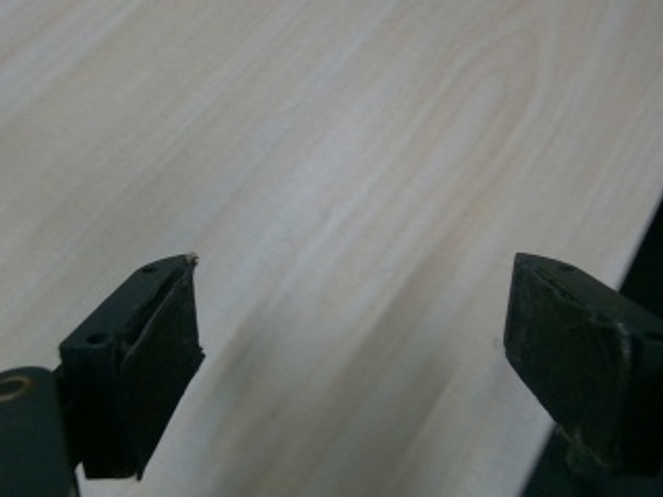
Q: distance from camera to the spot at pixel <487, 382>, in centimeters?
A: ~11.8 centimeters
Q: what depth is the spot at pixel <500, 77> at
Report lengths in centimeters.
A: ~15.6 centimeters
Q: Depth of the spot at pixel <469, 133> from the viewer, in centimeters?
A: ~14.7 centimeters
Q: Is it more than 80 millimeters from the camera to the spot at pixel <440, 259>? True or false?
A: true
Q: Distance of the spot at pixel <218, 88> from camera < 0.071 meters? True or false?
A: false
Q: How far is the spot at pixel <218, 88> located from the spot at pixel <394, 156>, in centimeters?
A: ~6.5 centimeters
